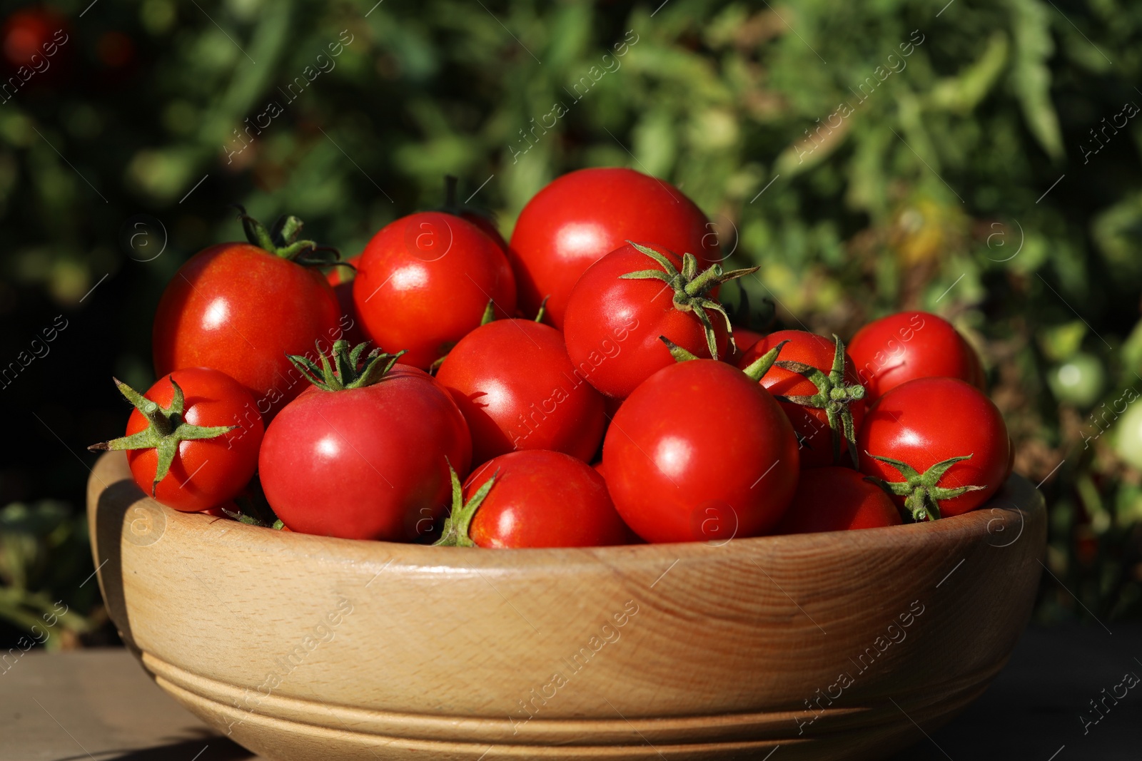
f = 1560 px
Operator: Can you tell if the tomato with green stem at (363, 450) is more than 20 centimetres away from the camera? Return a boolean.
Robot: true
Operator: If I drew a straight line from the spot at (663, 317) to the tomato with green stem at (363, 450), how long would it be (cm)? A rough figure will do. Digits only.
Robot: 9
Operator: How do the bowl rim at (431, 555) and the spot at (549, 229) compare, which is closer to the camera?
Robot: bowl rim at (431, 555)
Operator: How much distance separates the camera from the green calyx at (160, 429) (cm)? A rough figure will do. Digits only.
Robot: 43
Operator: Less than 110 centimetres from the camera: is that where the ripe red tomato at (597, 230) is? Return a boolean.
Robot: true
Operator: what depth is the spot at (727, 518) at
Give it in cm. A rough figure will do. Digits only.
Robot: 41
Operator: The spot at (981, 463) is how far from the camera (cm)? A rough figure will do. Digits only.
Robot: 45
